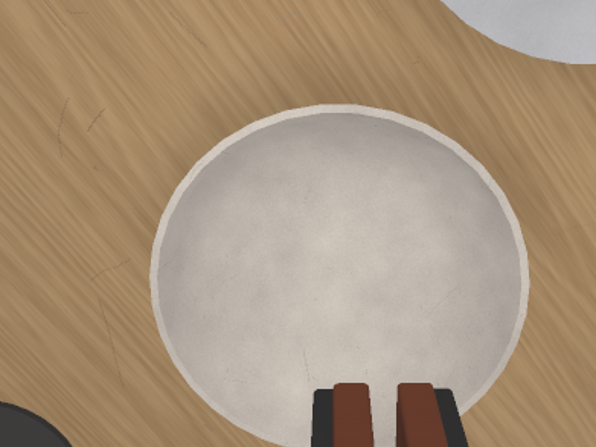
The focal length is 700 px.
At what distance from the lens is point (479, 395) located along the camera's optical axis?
11.03 inches

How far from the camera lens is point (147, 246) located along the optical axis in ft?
1.058

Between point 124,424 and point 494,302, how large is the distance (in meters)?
0.194

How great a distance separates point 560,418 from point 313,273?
14.1 centimetres

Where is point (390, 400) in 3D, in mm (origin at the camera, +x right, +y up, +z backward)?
(41, -78, -306)

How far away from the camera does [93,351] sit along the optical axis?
341 millimetres

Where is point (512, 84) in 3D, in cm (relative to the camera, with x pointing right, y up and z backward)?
(8.8, 5.7, -28.9)

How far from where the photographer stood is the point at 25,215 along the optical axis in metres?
0.322

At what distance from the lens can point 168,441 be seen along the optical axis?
0.354m

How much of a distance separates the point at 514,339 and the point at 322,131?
111 mm

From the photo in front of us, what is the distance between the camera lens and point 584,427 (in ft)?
1.096

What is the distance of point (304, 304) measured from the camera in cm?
32.1

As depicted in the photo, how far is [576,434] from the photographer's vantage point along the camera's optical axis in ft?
1.100

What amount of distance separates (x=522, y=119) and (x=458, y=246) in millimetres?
59
